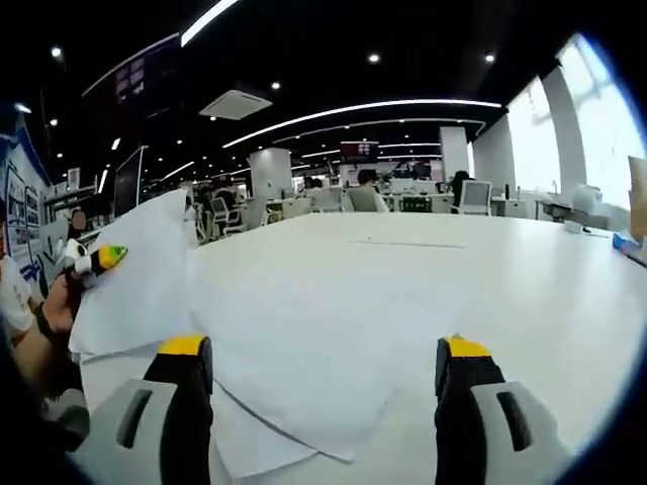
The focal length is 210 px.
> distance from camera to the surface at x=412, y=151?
5.18 metres
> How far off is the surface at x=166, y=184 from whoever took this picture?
4.93 metres
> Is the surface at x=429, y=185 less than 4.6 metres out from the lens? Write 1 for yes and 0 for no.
1
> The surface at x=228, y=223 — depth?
4.08 metres
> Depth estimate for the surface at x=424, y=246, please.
0.44 metres
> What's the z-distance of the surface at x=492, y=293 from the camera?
0.21 metres
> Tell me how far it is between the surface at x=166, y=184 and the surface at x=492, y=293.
7.12 metres
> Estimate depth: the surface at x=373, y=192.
2.25 metres
